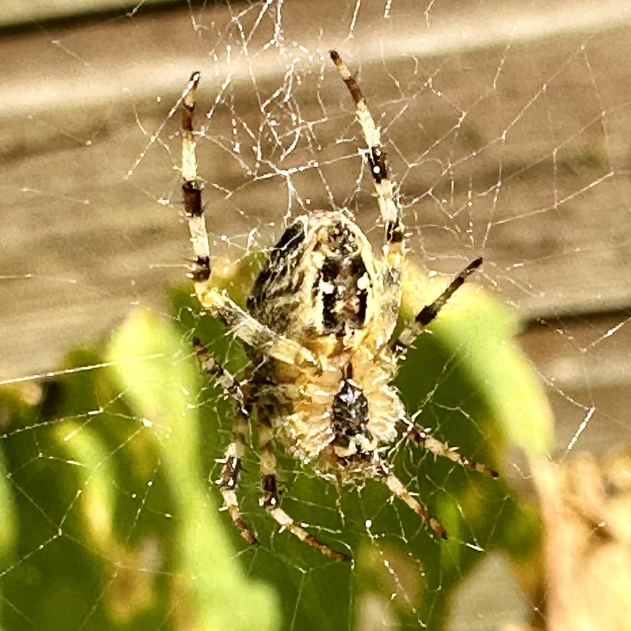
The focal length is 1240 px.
From end to end, how long is the spider?
=> 3.1 cm
Can you estimate how wide the spider actually is?
=> 1.8 cm
Find the depth of the spider.
=> 7.5 cm
